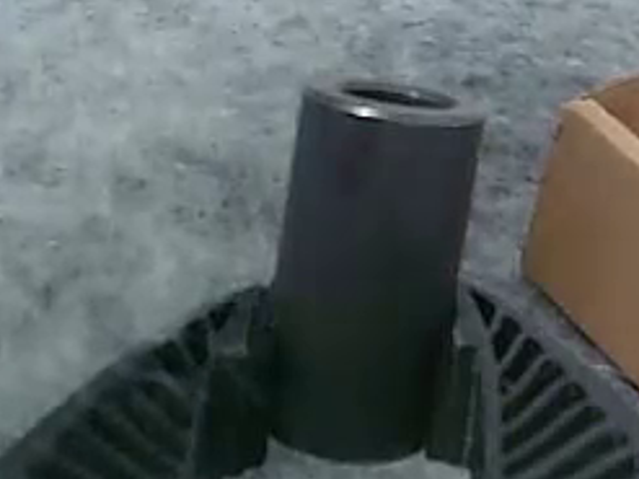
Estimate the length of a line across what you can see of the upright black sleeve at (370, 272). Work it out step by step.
Real size ≈ 1.9 cm
Endpoints: (277, 258), (456, 285)
Size in pixels = √((456 - 277)² + (285 - 258)²) = 181 px
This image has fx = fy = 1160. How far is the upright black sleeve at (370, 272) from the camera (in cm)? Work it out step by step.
Distance from the camera = focal length × real size / size in pixels = 1160 × 1.9 / 181 = 12.2 cm
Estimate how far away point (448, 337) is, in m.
0.124
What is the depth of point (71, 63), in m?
0.277
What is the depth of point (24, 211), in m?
0.232
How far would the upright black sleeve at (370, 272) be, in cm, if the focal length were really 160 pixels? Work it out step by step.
Distance from the camera = focal length × real size / size in pixels = 160 × 1.9 / 181 = 1.7 cm
